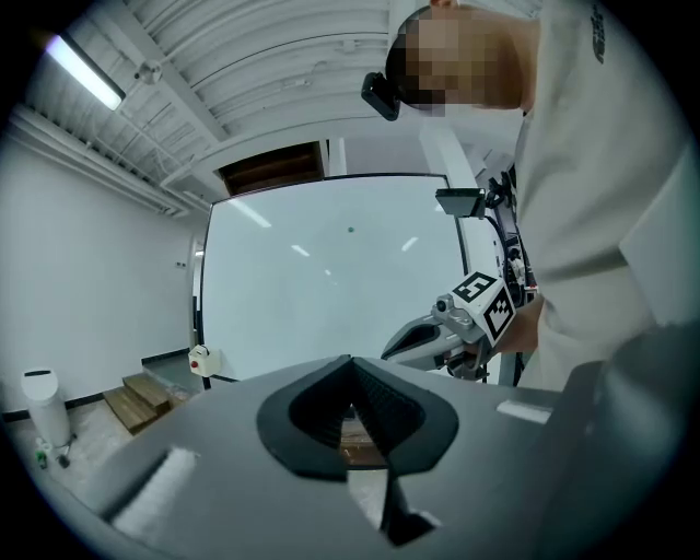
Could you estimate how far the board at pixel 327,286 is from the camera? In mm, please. 598 mm
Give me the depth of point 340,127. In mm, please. 1153 mm
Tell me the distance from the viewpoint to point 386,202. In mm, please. 619 mm
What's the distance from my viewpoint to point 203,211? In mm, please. 2035 mm
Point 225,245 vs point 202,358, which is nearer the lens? Point 202,358
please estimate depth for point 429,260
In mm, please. 583 mm
